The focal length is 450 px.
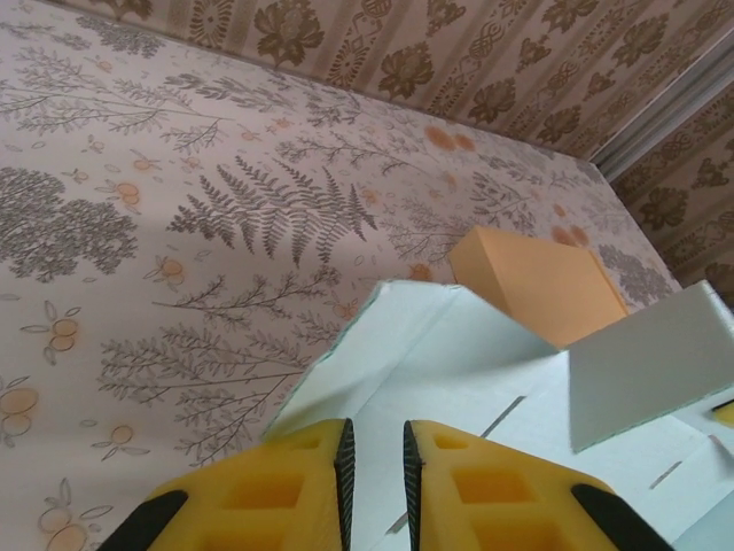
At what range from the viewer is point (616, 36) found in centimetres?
54.2

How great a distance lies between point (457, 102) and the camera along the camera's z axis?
56.5 cm

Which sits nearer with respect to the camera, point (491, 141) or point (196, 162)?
point (196, 162)

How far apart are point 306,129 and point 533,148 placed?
363 mm

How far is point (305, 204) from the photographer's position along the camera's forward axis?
1.104 feet

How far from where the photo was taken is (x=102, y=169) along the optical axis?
0.881 ft

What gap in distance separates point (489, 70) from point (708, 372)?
52.3 centimetres

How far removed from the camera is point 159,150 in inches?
11.74

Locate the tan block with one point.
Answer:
(539, 288)

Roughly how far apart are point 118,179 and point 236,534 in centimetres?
26.8

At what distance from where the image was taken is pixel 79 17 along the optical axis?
0.332m

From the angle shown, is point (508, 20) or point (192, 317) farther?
point (508, 20)

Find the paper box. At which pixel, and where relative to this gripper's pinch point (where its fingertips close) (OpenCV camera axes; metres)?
(459, 367), offset (0.020, -0.012, 0.014)

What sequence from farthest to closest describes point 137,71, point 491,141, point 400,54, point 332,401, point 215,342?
point 491,141
point 400,54
point 137,71
point 215,342
point 332,401

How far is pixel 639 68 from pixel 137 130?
2.067 ft

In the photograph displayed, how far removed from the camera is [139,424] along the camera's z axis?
7.99 inches

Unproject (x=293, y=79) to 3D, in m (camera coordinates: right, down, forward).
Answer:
(-0.074, -0.187, 0.423)

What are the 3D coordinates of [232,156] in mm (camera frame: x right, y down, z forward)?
(-102, -88, 328)

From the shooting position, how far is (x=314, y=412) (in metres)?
0.089
